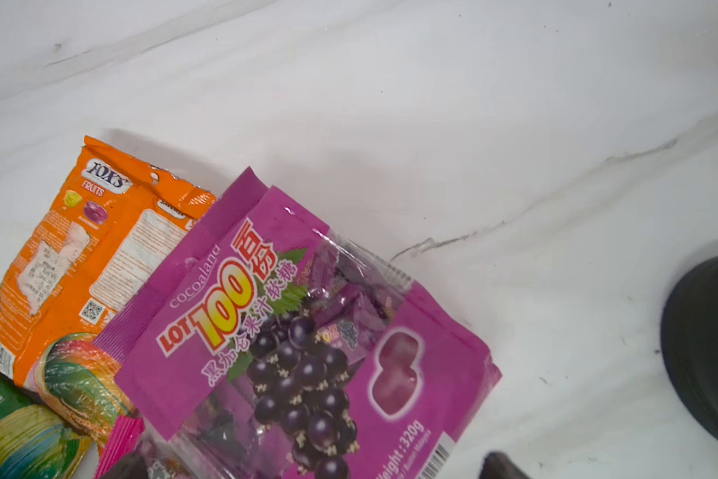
Q1. Forward gap along the tool axis between gripper tips and the magenta packet at (310, 383), in cm? A rough figure will do. Return JSON.
A1. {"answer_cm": 7}

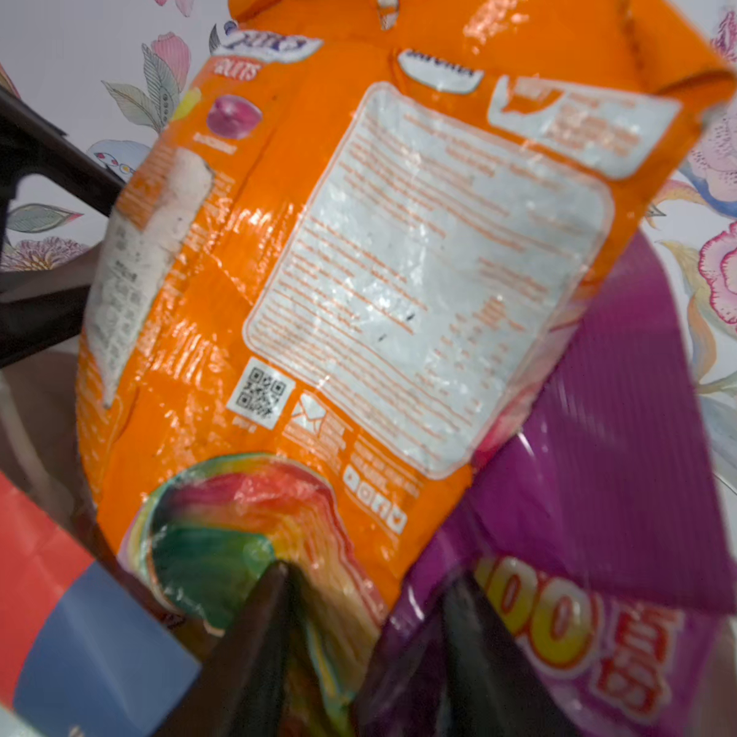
Q2. Forward gap along the tool axis between gripper tips and the small orange packet, in cm? A rough figure will do. Return JSON.
A2. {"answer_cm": 3}

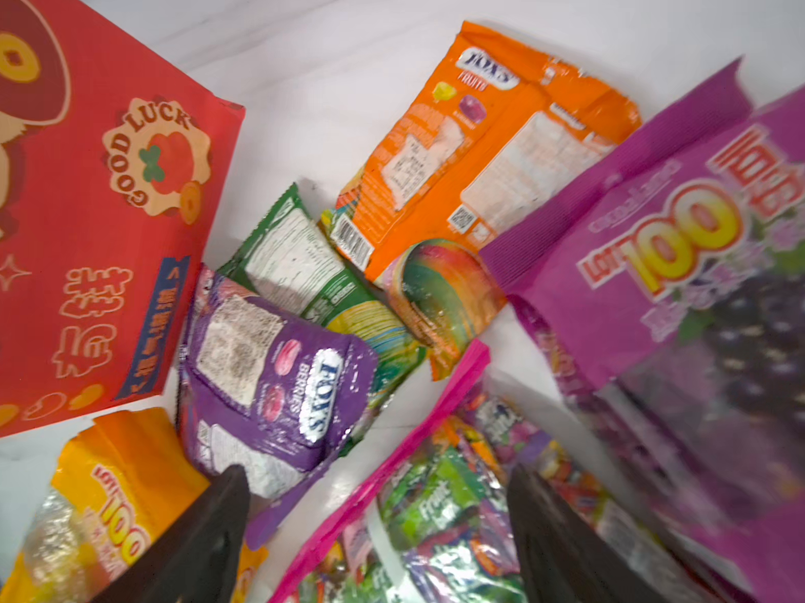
Q3. Forward gap along the tool axis between gripper tips and the magenta packet at (694, 284), in cm? A rough figure will do. Return JSON.
A3. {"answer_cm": 6}

